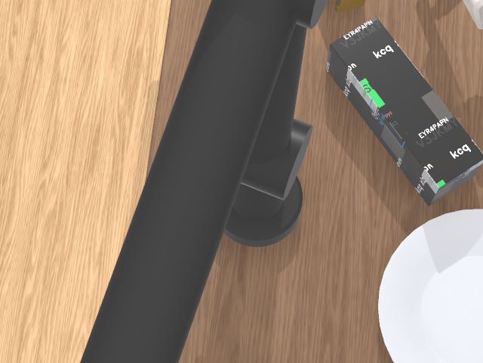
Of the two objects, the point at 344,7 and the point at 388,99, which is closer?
the point at 388,99

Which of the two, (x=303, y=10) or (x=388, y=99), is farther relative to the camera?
(x=388, y=99)

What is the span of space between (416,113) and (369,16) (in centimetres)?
17.7

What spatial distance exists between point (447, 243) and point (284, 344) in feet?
0.71

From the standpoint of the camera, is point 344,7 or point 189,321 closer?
point 189,321

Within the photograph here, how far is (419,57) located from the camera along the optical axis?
1252 mm

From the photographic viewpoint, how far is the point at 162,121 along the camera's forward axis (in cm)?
122.8

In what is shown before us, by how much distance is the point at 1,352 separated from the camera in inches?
70.67

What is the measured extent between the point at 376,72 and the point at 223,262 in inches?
10.91

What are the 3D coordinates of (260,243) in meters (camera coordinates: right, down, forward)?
(0.022, 0.069, 1.159)

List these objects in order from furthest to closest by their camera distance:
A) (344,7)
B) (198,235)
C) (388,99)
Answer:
(344,7)
(388,99)
(198,235)

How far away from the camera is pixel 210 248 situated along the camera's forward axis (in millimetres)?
667

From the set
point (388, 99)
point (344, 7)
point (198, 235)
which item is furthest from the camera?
point (344, 7)

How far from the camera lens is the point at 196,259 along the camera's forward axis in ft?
2.16

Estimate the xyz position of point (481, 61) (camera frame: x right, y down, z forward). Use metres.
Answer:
(0.292, -0.146, 1.250)

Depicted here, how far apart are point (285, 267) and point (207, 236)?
20.30 inches

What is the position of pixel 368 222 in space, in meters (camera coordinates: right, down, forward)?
(0.147, 0.047, 1.186)

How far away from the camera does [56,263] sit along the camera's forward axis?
1845 millimetres

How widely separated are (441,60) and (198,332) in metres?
0.44

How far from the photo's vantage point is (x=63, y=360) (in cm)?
179.0

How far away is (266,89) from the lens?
0.69 meters

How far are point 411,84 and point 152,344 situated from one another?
0.62 metres

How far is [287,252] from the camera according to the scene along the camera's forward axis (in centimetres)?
117.6
